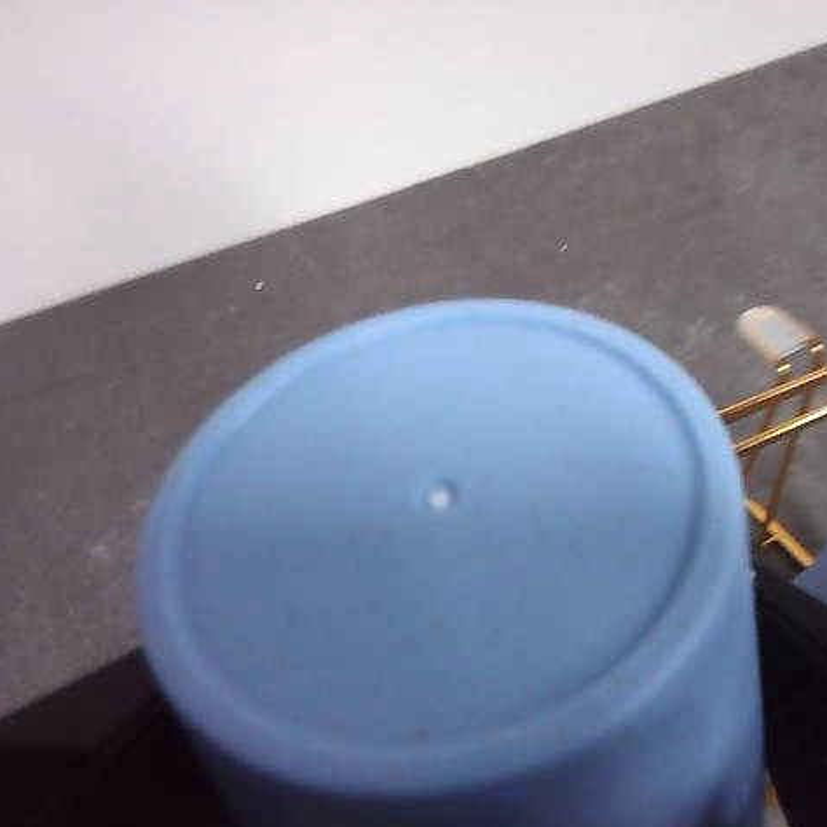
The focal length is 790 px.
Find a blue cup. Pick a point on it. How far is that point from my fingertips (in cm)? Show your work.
Where the fingertips would meet: at (511, 579), depth ≈ 13.3 cm
Blue cup: at (447, 580), depth ≈ 7.5 cm
Ahead = object depth - fingertip depth = 7.5 - 13.3 = -5.8 cm
Right of the fingertips ≈ -0.6 cm
Down from the fingertips ≈ -1.2 cm
Total distance = √(ahead² + right² + down²) = √((-5.8)² + (-0.6)² + (-1.2)²) = 6.0 cm
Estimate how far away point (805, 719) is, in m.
0.10
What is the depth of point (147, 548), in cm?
8.1
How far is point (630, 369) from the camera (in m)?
0.09
